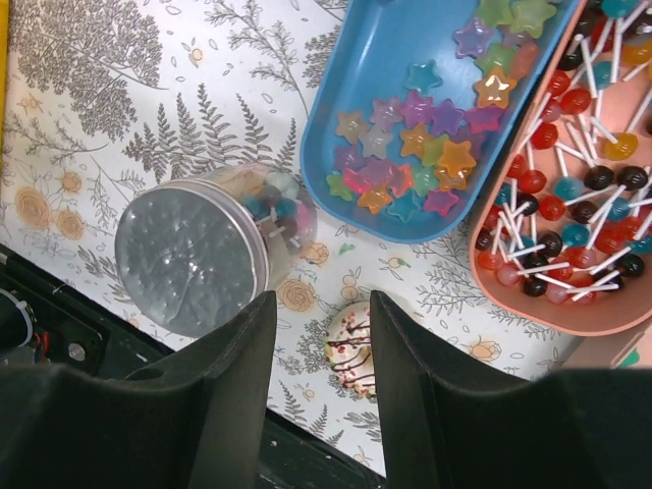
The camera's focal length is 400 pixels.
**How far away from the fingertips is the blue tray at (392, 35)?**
About 17 centimetres.

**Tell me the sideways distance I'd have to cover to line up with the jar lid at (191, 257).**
Left: 7 centimetres.

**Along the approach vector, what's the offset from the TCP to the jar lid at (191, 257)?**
About 5 centimetres.

